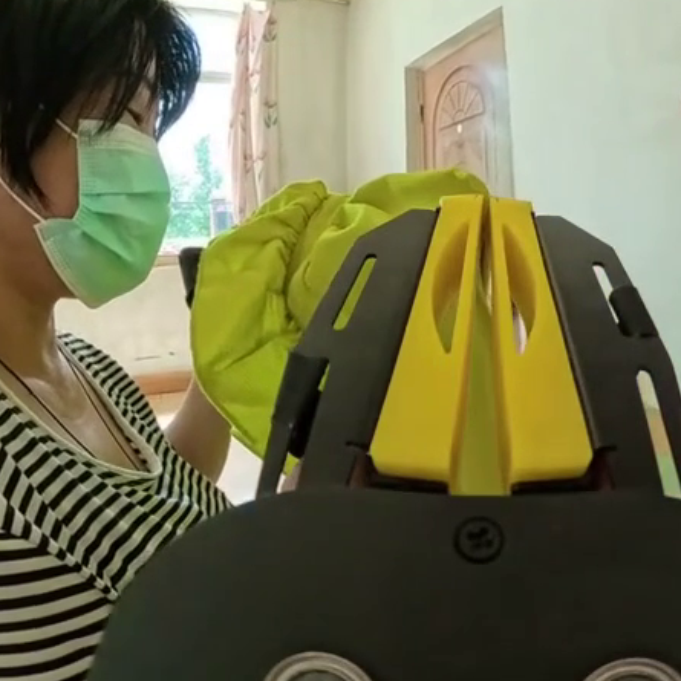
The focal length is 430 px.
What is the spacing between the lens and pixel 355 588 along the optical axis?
53 millimetres

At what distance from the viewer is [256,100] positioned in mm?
3522

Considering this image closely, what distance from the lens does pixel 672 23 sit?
1.045 m

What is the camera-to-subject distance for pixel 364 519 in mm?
58

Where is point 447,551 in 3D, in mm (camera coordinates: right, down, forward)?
(12, 28, 53)

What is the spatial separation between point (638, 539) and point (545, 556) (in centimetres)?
1.3

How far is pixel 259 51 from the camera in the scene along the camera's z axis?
342.2 centimetres

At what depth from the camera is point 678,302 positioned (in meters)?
1.463

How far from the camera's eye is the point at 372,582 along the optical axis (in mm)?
53

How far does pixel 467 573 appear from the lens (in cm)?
5.0

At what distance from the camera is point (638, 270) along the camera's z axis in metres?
1.612

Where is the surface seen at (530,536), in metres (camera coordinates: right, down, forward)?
(0.022, 0.027, 0.051)

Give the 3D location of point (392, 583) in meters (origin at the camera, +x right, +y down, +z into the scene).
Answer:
(0.004, 0.031, 0.052)
